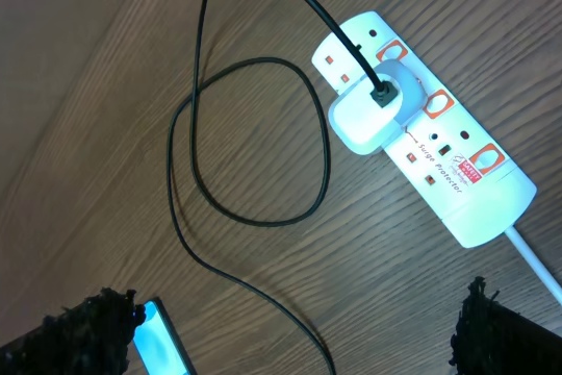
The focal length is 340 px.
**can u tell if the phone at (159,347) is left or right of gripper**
Left

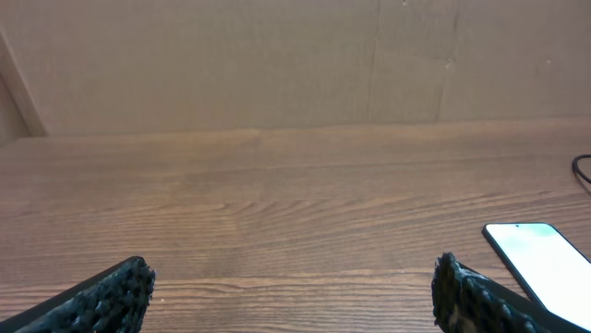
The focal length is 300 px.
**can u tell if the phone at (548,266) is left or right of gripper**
Right

